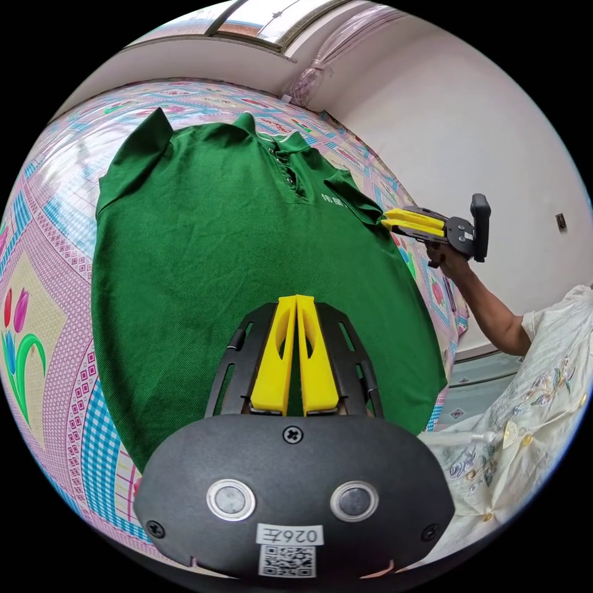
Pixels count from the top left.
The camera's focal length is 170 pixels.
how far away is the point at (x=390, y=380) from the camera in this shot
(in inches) Around 9.0 inches.
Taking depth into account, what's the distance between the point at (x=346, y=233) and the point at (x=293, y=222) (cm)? About 11.4 centimeters apart.
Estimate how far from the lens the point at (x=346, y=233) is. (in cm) Estimated at 29.7 centimeters.
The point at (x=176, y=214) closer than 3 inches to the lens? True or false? false
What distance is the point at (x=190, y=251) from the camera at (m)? That's 0.148 meters.
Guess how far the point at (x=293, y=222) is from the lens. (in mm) 234 millimeters from the camera.
